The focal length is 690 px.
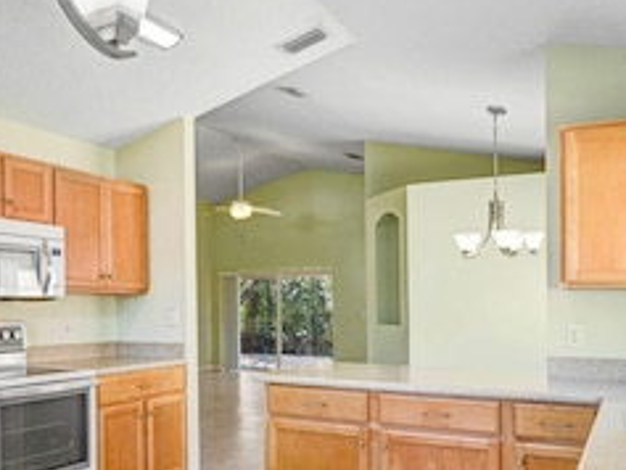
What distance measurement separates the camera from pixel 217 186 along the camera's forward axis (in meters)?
10.9

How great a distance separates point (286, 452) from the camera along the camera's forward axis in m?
3.59

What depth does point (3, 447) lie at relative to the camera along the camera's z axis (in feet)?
10.6

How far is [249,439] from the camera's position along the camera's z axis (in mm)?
6514

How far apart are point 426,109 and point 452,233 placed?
197 cm

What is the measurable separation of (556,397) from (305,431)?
1.23 m

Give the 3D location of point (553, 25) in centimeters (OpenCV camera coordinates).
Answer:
(111, -98, 356)

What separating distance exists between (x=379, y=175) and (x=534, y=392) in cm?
585

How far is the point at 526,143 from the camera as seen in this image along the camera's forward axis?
7281mm

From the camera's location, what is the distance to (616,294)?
363 centimetres

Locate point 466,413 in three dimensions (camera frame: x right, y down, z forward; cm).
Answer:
(68, 83, 321)

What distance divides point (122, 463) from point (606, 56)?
3.47 meters

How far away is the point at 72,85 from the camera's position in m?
4.07

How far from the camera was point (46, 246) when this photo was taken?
391 centimetres

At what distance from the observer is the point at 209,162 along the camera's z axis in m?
9.45

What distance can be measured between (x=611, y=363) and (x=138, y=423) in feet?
8.83

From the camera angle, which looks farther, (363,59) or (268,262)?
(268,262)

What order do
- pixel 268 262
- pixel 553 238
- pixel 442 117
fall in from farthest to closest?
pixel 268 262 > pixel 442 117 > pixel 553 238

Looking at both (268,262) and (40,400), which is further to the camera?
(268,262)

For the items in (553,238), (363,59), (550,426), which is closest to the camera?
(550,426)

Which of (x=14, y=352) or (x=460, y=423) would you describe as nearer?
(x=460, y=423)

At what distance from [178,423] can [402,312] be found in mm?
4448

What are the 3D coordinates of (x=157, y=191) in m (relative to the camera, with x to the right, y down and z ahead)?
(-1.15, -0.30, 4.96)
